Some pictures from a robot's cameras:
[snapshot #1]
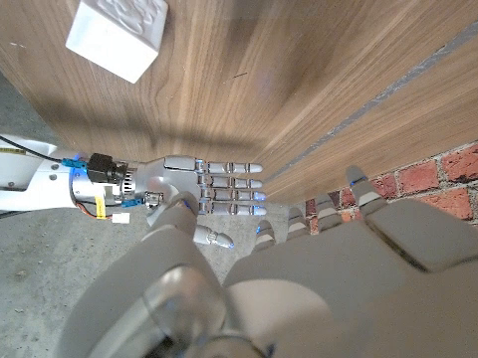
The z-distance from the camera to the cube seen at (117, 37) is 18.4 cm.
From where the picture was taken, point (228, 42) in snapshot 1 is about 24.2 cm away.
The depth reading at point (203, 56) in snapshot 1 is 26.1 cm.
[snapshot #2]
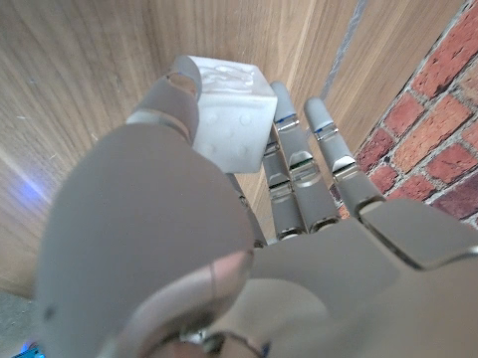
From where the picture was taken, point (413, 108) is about 45.0 cm away.
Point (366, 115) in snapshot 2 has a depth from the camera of 46.3 cm.
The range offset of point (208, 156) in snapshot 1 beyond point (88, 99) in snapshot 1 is 16.7 cm.
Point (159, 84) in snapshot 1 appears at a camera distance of 31.3 cm.
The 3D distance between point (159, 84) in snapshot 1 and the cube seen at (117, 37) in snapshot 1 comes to 13.0 cm.
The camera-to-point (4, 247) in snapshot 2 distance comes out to 26.2 cm.
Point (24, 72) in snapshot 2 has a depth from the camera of 16.4 cm.
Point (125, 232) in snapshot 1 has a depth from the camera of 82.8 cm.
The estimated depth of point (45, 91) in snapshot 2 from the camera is 17.6 cm.
